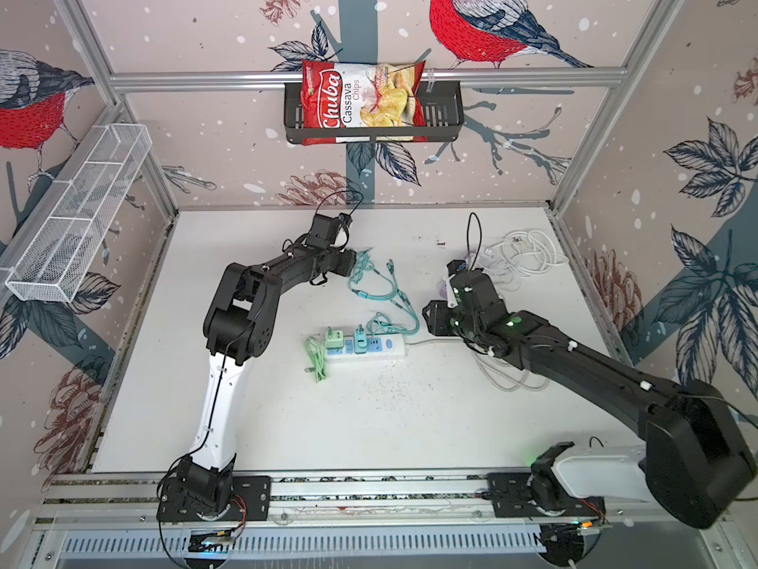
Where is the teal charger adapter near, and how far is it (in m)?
(360, 336), 0.881 m
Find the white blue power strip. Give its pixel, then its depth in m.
(375, 345), 0.917 m
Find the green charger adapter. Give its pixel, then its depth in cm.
(335, 338), 88.1 cm
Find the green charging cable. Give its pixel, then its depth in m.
(317, 353), 0.906 m
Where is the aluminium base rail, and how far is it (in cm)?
(331, 517), 72.8 cm
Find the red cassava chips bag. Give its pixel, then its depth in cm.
(343, 104), 90.9 cm
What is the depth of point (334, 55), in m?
0.961
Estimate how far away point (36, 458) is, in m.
0.739
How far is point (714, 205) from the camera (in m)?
0.736
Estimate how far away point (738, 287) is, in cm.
70.0
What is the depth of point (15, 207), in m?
0.712
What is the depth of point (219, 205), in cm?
127.6
